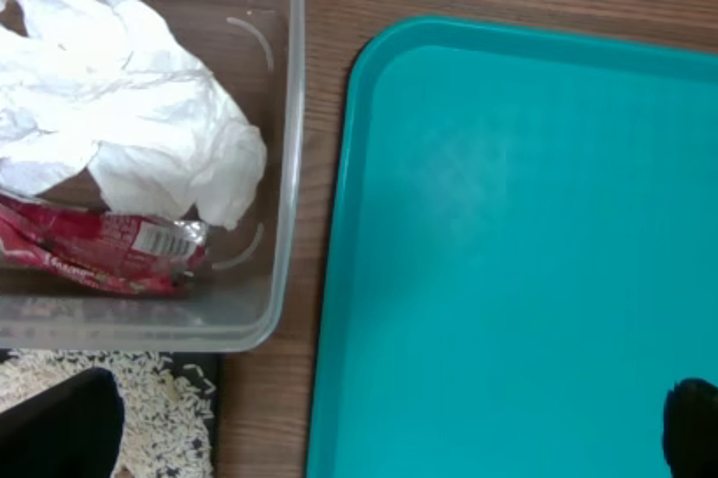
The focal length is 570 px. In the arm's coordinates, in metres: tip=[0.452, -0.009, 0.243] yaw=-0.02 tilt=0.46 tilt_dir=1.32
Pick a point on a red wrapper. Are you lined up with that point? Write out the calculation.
Red wrapper: at (119, 253)
Spot straight below the gripper: (346, 253)
Offset right in the image ≈ -0.123 m
Offset up in the image ≈ 0.002 m
Image right, in the arm's axes = (cos(yaw), sin(yaw)) = (cos(-0.02), sin(-0.02)) = (1.000, -0.020)
Image up, in the arm's axes = (-sin(yaw), cos(yaw)) = (0.020, 1.000)
Move = offset right × image right + offset up × image up = -0.123 × (1.000, -0.020) + 0.002 × (0.020, 1.000) = (-0.123, 0.004) m
Target = tip + move = (0.452, -0.009) + (-0.123, 0.004) = (0.329, -0.005) m
Length of the move = √((-0.123)² + 0.004²) = 0.123 m
Lined up (within 0.02 m)? 0.123 ≥ 0.02, so no
